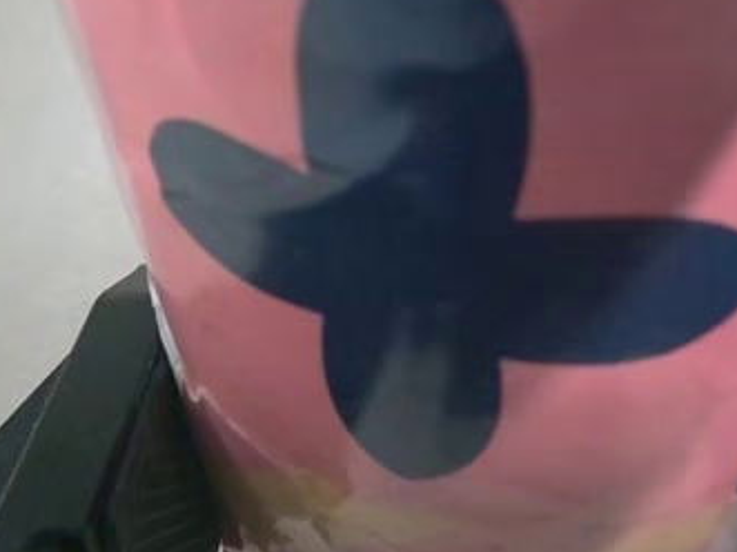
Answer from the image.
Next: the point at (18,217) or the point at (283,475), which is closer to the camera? the point at (283,475)
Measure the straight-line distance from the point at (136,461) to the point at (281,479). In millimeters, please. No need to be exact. roughly 10 millimetres
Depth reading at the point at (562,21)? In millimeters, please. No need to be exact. roughly 44 millimetres
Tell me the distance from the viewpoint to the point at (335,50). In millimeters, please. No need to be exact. roughly 48 millimetres
